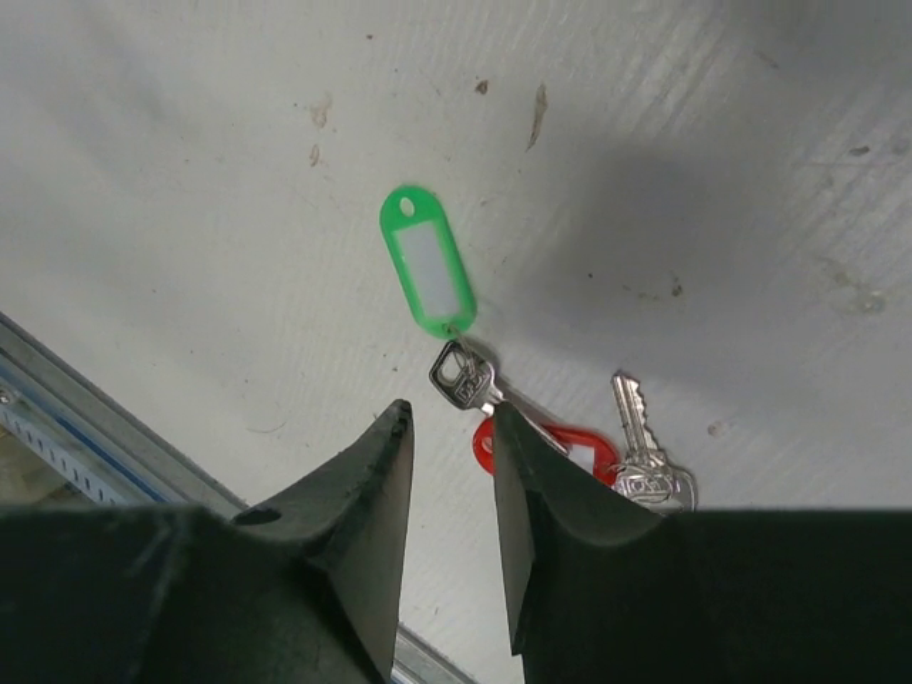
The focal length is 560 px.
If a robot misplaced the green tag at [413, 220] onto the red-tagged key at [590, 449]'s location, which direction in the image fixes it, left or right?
Left

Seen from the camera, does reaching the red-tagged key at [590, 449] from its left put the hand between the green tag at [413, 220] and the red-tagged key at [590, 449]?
Yes

